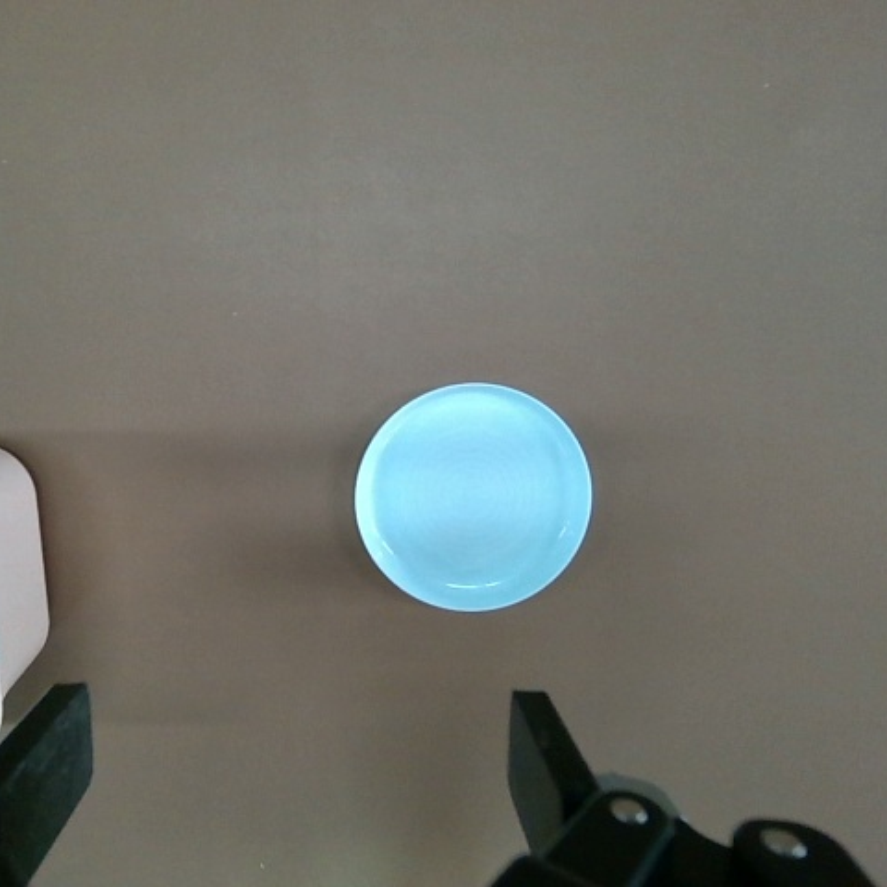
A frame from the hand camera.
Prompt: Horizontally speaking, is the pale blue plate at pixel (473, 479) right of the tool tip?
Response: yes

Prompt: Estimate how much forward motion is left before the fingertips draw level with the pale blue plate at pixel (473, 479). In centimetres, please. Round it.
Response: 41 cm

